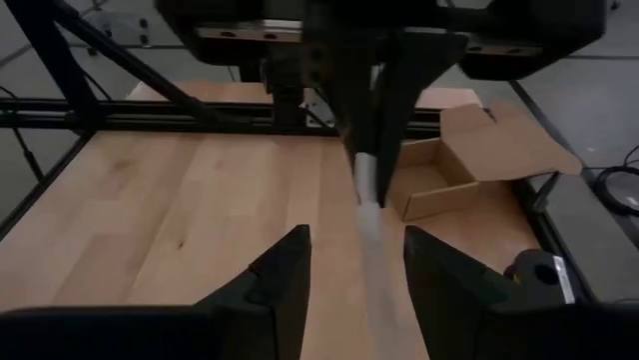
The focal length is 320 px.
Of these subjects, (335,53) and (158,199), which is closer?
(335,53)

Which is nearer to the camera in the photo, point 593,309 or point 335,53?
point 593,309

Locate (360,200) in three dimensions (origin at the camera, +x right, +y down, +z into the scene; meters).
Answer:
(0.018, 0.009, 0.149)

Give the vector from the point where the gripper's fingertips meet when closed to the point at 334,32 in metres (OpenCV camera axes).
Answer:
(-0.005, -0.081, 0.027)

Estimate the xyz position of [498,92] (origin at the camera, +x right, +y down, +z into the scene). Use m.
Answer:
(1.145, -0.569, 2.076)

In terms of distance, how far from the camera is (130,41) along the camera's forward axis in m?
2.494

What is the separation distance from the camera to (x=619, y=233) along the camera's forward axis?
4.293 feet

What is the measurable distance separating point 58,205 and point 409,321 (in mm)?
509

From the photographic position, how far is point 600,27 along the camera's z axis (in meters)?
0.136

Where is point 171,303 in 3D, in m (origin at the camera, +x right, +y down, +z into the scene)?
(-0.172, 0.140, 0.369)

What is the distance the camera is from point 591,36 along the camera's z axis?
0.138 meters

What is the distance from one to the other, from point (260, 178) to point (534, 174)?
1.253ft

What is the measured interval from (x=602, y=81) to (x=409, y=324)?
2720 millimetres

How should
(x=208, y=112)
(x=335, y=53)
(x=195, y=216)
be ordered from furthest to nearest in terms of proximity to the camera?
(x=208, y=112)
(x=195, y=216)
(x=335, y=53)

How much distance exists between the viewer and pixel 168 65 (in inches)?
87.24

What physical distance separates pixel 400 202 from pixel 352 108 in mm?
318

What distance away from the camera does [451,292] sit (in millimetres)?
67

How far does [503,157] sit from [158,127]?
572 mm

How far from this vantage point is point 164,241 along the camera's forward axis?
0.427 m

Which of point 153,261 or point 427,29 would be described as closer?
point 427,29

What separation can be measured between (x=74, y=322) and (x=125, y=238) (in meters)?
0.464

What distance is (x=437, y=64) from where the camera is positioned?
14.0cm

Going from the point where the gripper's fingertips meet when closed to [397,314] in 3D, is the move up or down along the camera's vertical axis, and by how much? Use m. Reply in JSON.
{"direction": "down", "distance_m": 0.131}

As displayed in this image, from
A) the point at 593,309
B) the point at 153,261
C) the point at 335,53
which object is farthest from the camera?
the point at 153,261

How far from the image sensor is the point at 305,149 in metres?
0.560

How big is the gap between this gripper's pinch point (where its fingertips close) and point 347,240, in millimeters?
329

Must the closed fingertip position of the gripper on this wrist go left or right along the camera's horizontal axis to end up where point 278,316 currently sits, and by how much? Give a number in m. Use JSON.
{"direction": "left", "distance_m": 0.018}
